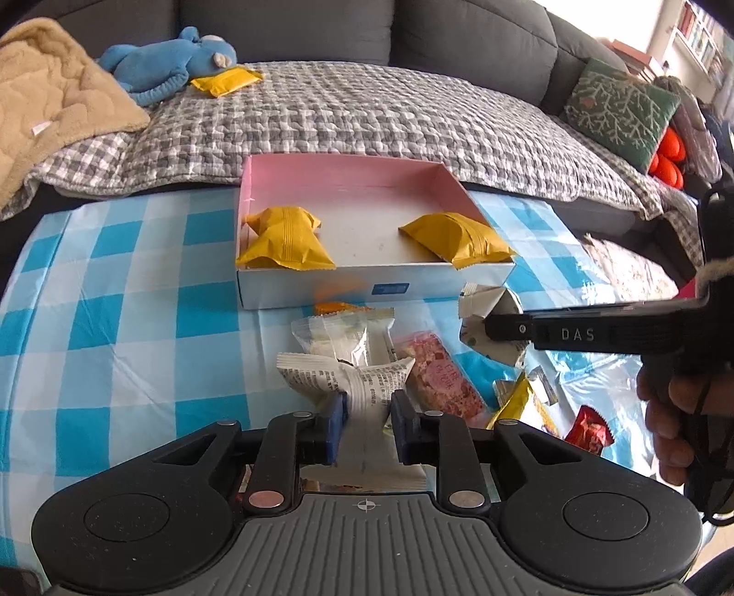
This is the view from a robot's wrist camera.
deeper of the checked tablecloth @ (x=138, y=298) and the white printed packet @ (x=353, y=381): the checked tablecloth
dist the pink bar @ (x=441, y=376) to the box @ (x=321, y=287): 12 centimetres
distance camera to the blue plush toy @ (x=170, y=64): 44 centimetres
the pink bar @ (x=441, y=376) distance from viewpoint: 24 centimetres
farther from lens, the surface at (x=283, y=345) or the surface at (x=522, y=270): the surface at (x=522, y=270)
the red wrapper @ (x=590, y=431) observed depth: 22 centimetres
